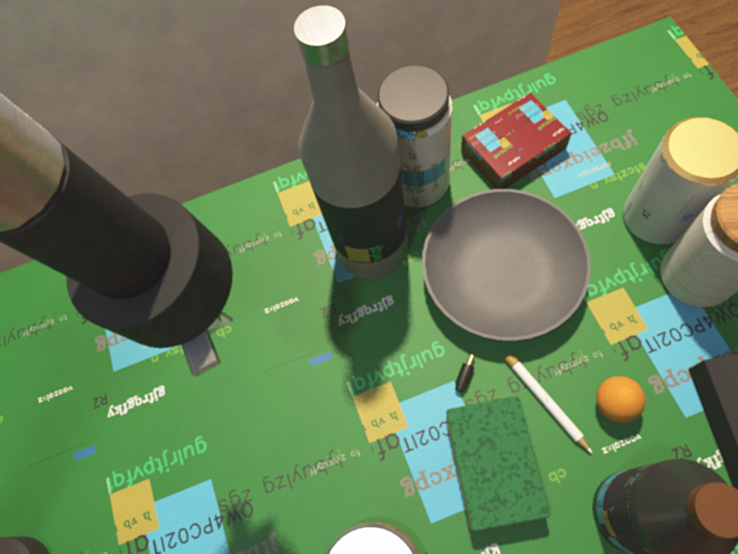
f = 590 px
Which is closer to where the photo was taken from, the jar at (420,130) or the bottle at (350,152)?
the bottle
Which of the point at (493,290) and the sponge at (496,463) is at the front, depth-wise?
the sponge at (496,463)
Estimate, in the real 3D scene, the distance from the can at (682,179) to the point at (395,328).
28.4 cm
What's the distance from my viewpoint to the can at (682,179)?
48.5 cm
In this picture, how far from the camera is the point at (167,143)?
89.3 cm
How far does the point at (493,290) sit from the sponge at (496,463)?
16.8 cm
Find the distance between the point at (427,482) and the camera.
52.6 cm
